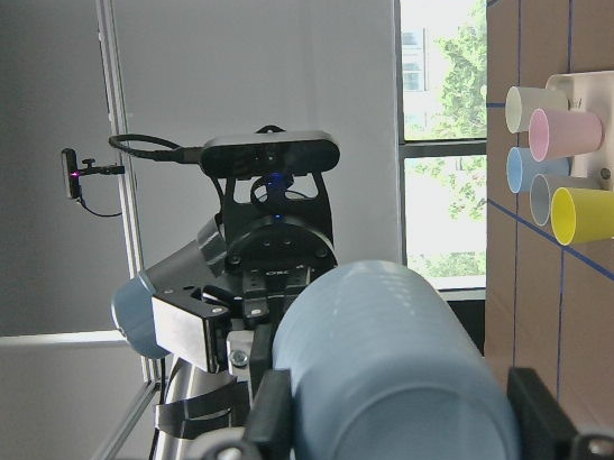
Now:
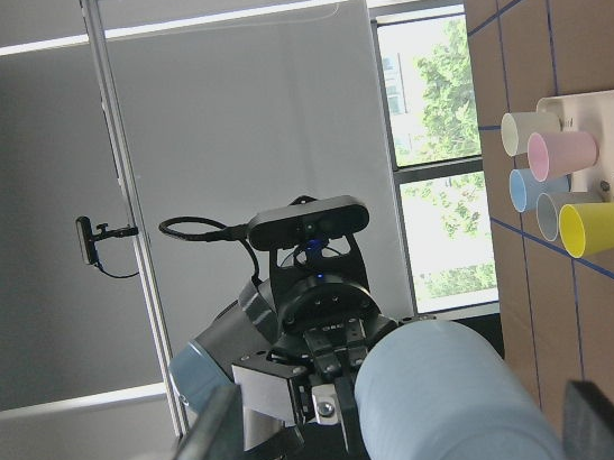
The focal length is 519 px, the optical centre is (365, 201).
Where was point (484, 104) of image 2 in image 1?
[494, 78]
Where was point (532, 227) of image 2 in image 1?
[525, 210]
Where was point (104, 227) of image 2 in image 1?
[91, 162]
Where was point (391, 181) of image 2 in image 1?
[395, 153]
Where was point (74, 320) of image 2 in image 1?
[64, 256]
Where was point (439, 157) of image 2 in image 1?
[452, 136]
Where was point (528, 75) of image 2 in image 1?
[542, 50]
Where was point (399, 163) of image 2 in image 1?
[407, 136]
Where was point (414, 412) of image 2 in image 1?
moved
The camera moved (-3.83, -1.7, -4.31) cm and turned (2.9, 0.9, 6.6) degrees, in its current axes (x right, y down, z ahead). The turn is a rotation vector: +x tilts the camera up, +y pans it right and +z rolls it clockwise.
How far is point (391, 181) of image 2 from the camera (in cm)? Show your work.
Same point in image 1: (395, 153)
Lens distortion: small
Without the rotation = (395, 153) rotated by (-2.9, -0.9, -6.6) degrees = (383, 177)
Parallax in x = 383 - 391 = -8 px, too small to triangulate
Depth ≈ 247.5 cm
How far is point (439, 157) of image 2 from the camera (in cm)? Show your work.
Same point in image 1: (452, 136)
Lens distortion: small
Without the rotation = (452, 136) rotated by (-2.9, -0.9, -6.6) degrees = (437, 154)
Parallax in y = 154 - 157 = -3 px, too small to triangulate
Depth ≈ 266.5 cm
